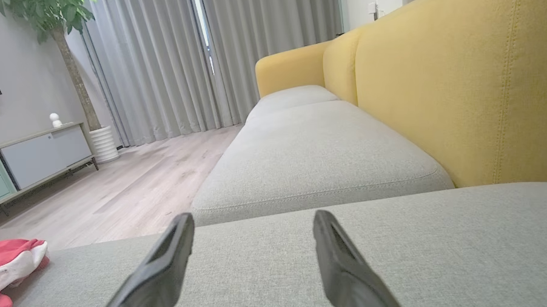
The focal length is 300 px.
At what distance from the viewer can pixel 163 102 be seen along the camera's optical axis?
3.79 m

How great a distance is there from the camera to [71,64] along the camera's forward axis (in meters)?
3.02

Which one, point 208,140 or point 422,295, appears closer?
point 422,295

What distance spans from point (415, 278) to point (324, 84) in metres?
2.59

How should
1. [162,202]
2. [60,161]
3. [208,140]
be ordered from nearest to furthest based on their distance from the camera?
1. [162,202]
2. [60,161]
3. [208,140]

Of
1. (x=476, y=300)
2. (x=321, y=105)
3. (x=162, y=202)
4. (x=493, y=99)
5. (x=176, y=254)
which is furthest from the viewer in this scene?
(x=162, y=202)

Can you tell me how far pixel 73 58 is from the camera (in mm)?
3109

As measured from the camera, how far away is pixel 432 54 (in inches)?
27.87

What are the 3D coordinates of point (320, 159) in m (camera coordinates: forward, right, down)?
(0.695, 0.106, 0.015)

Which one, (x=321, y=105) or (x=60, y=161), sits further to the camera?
(x=60, y=161)

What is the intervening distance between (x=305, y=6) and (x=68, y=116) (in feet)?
9.10

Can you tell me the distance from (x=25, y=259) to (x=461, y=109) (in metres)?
0.76

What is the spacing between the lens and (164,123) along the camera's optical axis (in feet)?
12.65

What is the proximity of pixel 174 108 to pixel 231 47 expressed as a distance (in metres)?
1.02

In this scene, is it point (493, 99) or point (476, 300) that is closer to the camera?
point (476, 300)

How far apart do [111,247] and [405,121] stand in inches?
31.91

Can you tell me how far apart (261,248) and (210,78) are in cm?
357.5

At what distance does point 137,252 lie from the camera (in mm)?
402

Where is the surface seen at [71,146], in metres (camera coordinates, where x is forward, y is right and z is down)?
(2.589, -1.823, -0.075)

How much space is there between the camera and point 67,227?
1.58 meters

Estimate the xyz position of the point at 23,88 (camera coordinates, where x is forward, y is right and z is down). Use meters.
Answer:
(2.611, -2.269, -0.603)

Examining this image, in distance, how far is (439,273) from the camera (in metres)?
0.26

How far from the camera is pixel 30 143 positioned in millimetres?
2168
